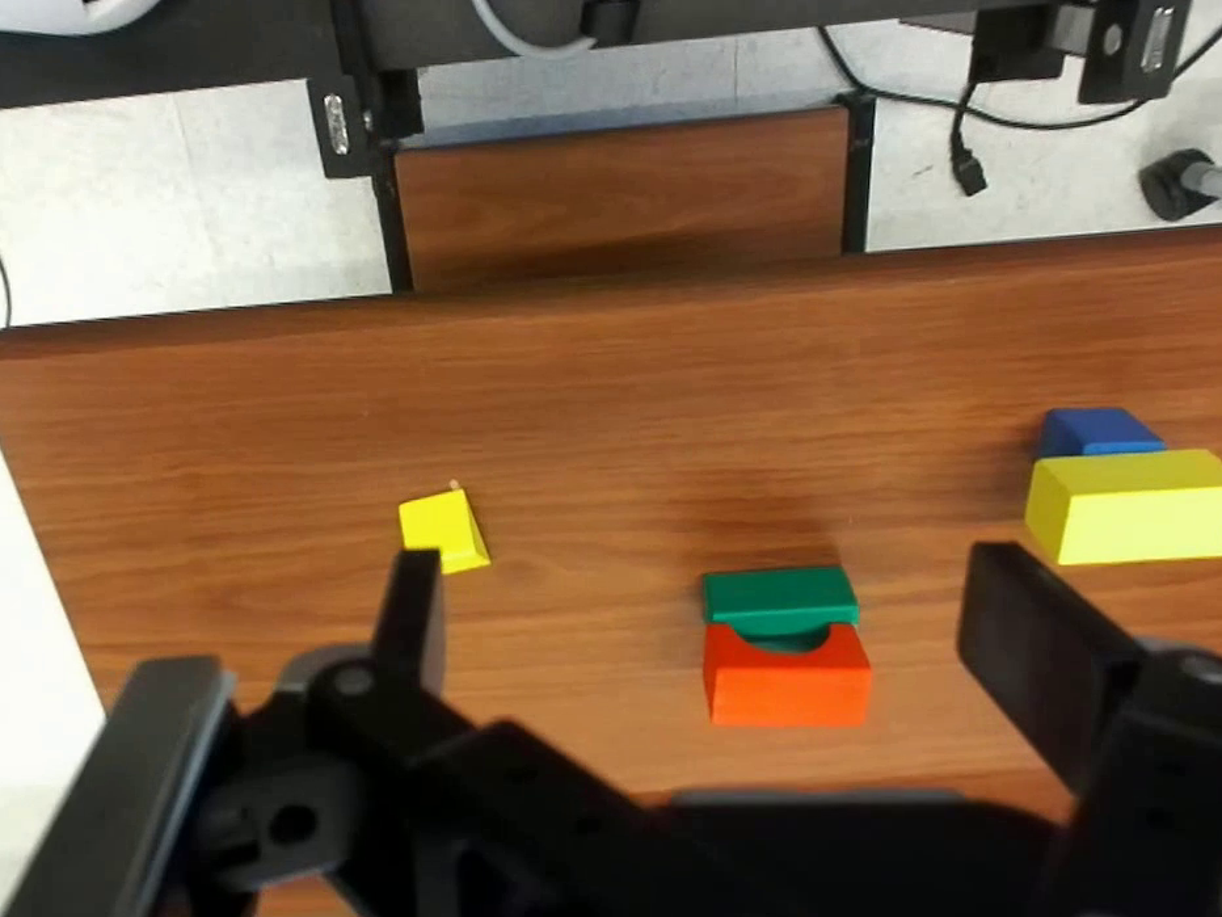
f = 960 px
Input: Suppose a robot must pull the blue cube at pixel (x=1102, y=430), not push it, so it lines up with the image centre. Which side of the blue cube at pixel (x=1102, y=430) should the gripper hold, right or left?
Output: left
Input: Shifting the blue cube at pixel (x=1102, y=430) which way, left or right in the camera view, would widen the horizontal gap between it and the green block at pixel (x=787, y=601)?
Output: right
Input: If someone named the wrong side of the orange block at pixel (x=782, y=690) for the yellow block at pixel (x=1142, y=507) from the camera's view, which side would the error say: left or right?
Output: left
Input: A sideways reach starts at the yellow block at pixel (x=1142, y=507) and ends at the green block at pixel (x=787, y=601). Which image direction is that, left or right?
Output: left
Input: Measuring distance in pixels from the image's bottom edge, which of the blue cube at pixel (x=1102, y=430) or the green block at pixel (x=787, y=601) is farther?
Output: the blue cube
